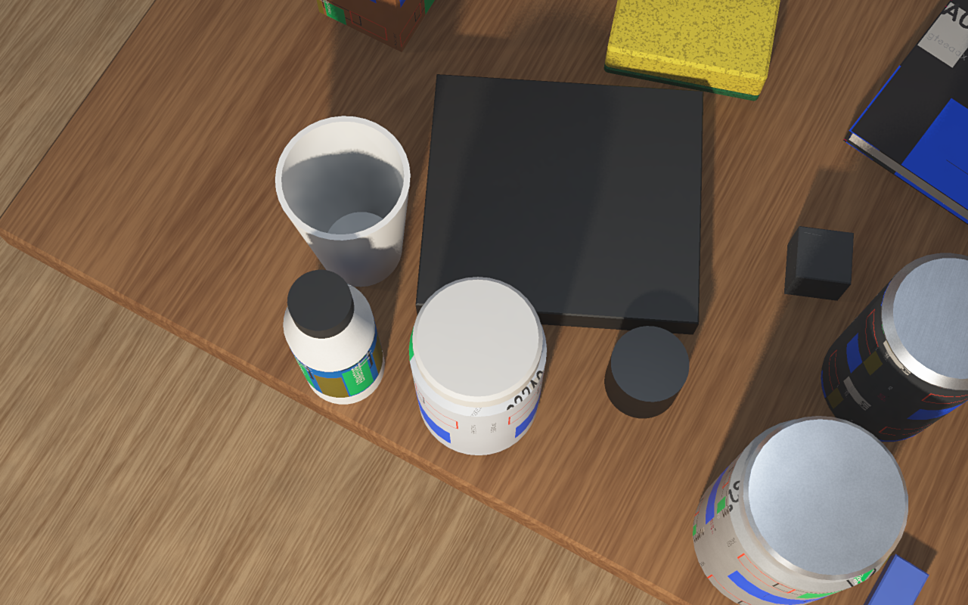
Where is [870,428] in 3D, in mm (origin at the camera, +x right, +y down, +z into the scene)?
(202, 66, 677)

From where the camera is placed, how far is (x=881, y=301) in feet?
1.976

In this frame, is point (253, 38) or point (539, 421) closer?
point (539, 421)

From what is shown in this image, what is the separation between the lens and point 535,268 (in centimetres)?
70.7

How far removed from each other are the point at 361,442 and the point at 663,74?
0.712m

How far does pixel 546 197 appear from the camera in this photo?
71.9 centimetres

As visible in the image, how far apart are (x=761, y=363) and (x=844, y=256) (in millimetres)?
73

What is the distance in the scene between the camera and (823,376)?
70.0cm

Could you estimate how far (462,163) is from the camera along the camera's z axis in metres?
0.726

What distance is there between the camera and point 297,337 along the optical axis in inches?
24.45

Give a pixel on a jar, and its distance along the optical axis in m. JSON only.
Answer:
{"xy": [478, 364], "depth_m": 0.591}

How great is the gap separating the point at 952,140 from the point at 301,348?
0.390 meters

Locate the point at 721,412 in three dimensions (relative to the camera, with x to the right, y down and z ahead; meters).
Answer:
(0.129, 0.060, 0.704)

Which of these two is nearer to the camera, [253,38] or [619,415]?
[619,415]

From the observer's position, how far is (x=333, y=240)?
0.630 meters

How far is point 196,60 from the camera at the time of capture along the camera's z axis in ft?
2.527

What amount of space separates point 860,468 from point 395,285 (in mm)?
281

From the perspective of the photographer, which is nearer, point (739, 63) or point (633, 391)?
point (633, 391)
